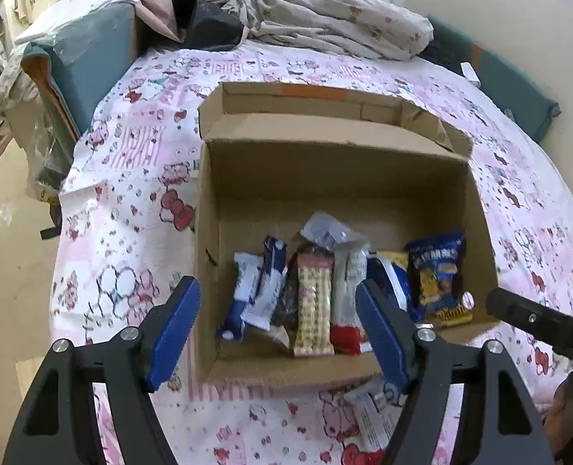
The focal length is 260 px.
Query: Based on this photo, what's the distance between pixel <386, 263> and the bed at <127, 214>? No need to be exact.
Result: Approx. 32 centimeters.
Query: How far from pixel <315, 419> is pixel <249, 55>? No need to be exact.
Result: Approx. 84 centimeters.
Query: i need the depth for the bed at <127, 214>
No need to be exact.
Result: Approx. 29 centimeters.
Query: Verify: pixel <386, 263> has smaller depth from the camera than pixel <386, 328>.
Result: No.
